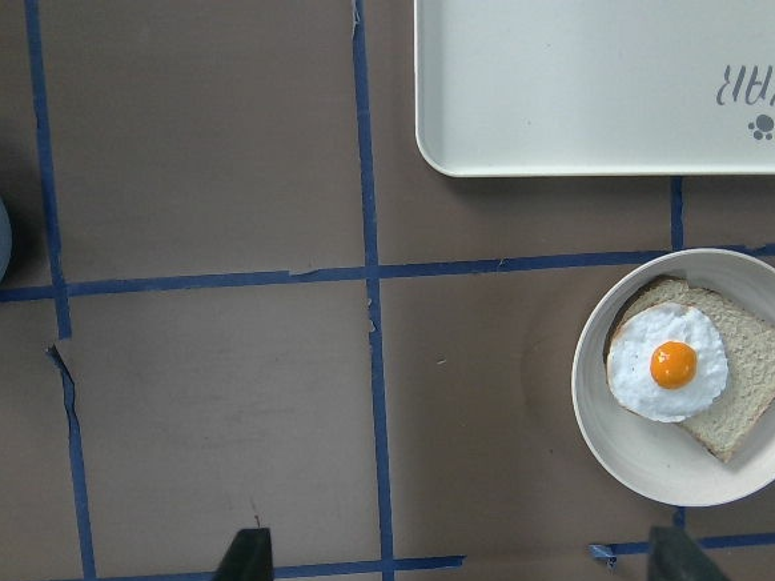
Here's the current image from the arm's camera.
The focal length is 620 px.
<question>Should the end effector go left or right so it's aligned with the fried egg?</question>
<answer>I'd say right.</answer>
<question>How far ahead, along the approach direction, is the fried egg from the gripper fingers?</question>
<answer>The fried egg: 29.9 cm.</answer>
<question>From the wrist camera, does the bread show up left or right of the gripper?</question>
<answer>Right, I think.</answer>
